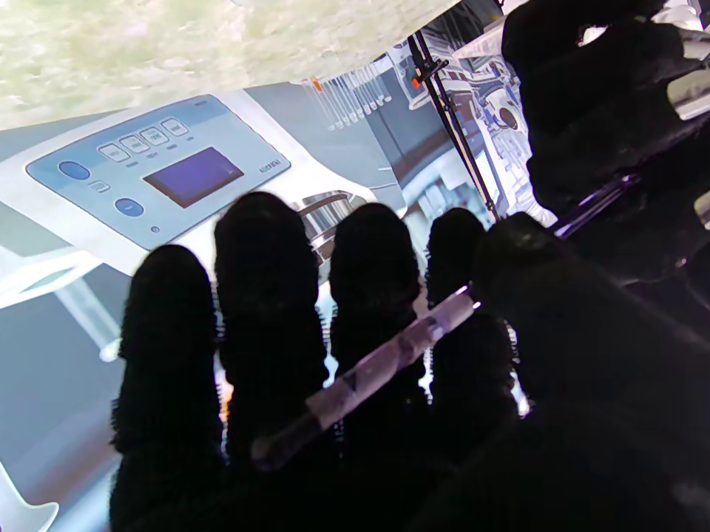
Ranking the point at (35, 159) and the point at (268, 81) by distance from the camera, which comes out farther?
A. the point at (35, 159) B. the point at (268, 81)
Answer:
B. the point at (268, 81)
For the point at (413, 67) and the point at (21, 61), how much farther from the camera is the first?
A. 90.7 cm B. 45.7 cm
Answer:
A. 90.7 cm
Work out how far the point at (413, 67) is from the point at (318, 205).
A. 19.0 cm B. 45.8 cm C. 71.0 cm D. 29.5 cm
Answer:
C. 71.0 cm
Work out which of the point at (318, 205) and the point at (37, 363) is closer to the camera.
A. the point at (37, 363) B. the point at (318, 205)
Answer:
A. the point at (37, 363)
